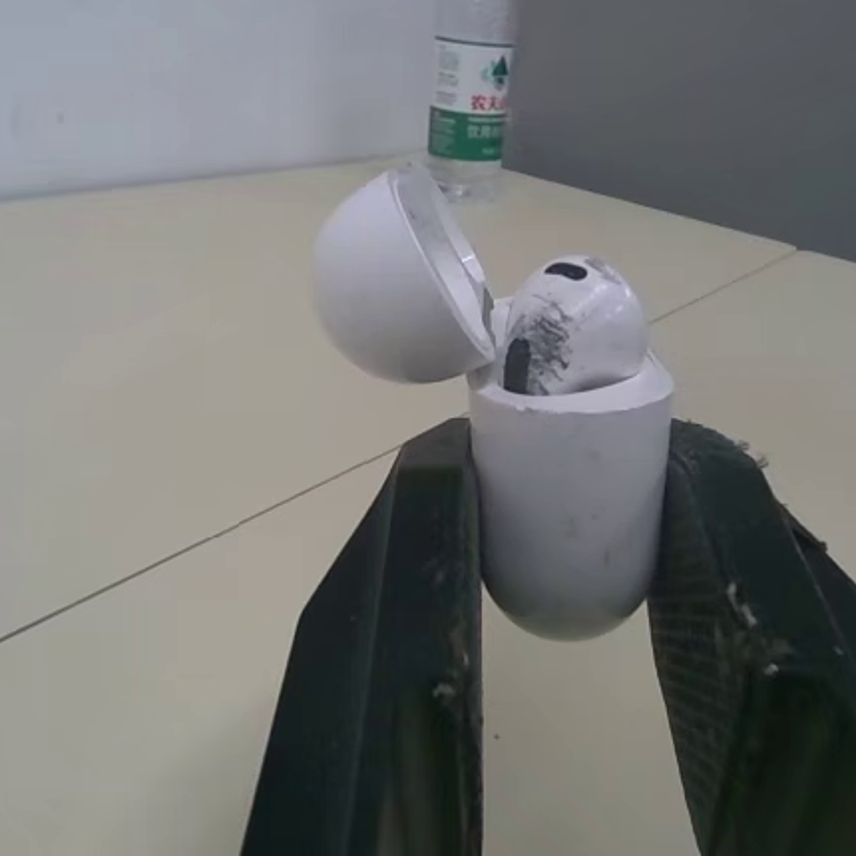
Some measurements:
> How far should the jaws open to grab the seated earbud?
0.5 inches
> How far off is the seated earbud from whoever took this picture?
2.8 inches
